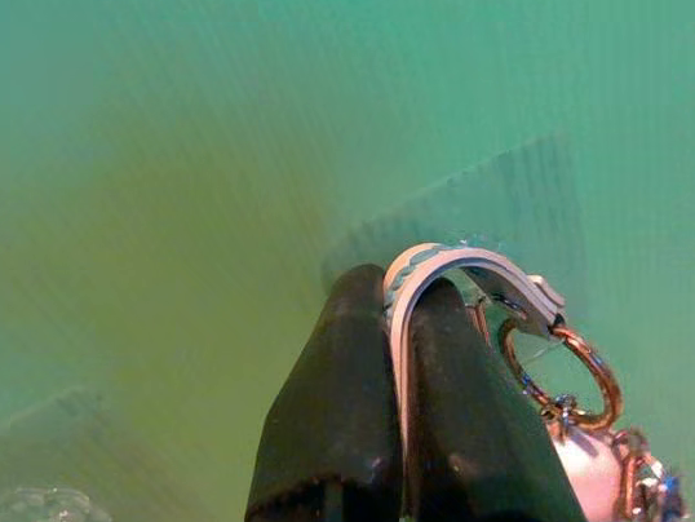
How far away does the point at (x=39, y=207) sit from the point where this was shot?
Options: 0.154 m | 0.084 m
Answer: 0.084 m
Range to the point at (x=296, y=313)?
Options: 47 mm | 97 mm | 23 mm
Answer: 97 mm
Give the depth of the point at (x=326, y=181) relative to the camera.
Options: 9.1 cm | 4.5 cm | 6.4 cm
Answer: 9.1 cm
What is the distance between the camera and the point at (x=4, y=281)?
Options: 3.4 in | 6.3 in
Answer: 3.4 in
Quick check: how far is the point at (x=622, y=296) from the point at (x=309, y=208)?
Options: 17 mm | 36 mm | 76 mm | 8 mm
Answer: 76 mm
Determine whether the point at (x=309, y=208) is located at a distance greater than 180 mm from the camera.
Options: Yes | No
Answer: No
